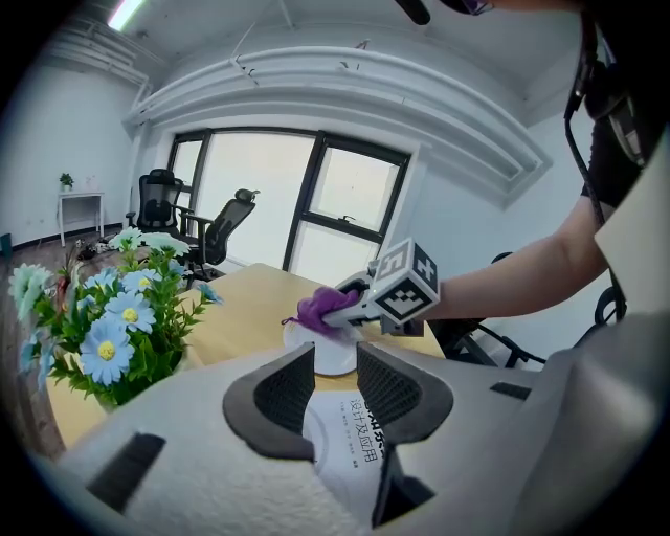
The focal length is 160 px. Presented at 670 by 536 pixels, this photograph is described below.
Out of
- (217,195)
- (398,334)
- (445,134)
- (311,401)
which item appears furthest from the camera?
(217,195)

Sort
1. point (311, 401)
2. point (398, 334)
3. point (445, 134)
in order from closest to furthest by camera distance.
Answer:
point (311, 401) → point (398, 334) → point (445, 134)

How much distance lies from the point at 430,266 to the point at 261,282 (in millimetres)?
415

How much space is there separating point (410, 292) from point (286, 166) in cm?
184.7

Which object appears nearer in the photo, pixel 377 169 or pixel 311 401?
pixel 311 401

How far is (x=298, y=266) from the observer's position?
179.4 cm

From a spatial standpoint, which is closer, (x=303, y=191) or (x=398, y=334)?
(x=398, y=334)

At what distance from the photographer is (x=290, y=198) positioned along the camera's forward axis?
1592mm

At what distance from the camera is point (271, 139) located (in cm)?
145.4

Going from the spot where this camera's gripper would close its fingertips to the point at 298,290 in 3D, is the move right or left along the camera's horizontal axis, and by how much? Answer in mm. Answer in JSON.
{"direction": "left", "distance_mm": 116}

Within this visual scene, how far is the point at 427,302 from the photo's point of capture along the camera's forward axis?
16.5 centimetres

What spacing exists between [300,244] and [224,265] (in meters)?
1.091

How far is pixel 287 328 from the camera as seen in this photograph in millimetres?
268

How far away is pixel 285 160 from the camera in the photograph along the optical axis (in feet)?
4.916

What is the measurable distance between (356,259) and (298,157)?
1.261 meters

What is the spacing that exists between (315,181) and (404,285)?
1652mm

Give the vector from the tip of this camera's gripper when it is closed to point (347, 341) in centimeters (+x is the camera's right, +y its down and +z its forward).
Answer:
(1.2, 9.3, 17.6)

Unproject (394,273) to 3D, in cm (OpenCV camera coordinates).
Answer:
(6.4, 0.9, 17.2)

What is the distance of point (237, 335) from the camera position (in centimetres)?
23.4

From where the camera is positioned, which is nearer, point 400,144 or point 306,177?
point 400,144

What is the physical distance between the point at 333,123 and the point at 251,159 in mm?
1053

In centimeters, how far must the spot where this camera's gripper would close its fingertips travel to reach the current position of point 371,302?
8.2

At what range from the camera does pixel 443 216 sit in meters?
1.197

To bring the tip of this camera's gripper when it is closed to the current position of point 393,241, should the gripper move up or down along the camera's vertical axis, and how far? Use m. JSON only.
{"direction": "up", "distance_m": 0.256}

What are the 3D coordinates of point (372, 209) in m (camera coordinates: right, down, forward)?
(0.362, -0.569, 1.554)

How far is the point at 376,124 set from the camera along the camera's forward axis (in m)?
1.057

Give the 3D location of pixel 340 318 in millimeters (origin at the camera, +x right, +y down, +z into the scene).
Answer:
(6, 85, 244)
